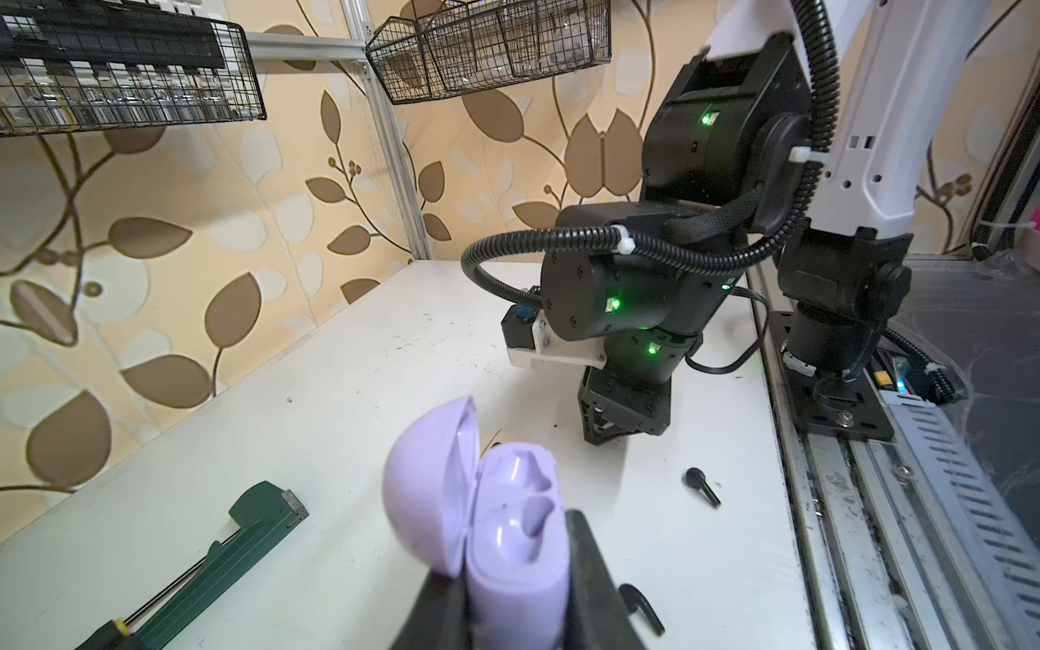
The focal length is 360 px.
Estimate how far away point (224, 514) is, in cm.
35.1
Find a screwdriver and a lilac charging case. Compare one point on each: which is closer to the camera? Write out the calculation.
Screwdriver: pixel (117, 628), depth: about 26.2 cm
Lilac charging case: pixel (463, 506), depth: about 7.5 cm
Comparison: 7.5 < 26.2
Closer to the camera: lilac charging case
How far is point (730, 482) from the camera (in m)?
0.300
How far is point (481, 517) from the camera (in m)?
0.074
